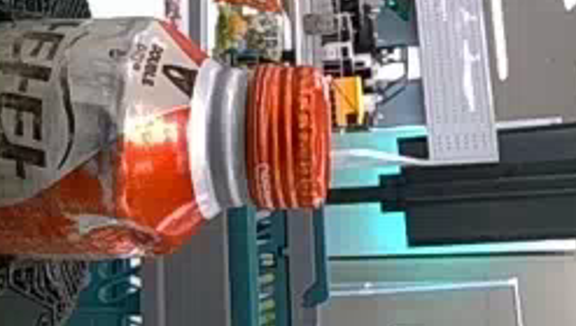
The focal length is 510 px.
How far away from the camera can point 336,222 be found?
2283 millimetres

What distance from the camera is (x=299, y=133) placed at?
0.121m

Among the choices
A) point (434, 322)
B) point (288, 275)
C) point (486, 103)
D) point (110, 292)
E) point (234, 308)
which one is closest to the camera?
point (234, 308)

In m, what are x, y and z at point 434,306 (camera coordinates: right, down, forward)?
(0.614, 0.599, 2.156)

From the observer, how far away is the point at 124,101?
0.113 m

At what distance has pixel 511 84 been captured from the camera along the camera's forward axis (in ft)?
17.865

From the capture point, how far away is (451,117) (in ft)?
4.947

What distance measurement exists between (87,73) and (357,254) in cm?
221.2

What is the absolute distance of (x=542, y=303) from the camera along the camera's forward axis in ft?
6.799

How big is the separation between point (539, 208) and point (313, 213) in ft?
3.766

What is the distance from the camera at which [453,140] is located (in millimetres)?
1498

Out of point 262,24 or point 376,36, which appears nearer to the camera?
point 262,24

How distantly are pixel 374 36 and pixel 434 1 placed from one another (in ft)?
22.798

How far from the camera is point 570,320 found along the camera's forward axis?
6.717 feet

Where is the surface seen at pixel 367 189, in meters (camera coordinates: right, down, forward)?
(0.231, 0.077, 1.491)

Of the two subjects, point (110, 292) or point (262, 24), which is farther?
point (262, 24)

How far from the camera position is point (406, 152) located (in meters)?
1.618

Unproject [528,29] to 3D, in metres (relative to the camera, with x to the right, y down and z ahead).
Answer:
(2.393, -1.342, 5.016)

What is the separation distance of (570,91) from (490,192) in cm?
327.6

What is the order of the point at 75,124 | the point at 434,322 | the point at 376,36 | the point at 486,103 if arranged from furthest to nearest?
the point at 376,36 → the point at 434,322 → the point at 486,103 → the point at 75,124

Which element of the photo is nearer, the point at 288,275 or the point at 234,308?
the point at 234,308

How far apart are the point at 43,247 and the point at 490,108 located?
152.8 centimetres

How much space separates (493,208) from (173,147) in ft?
4.910
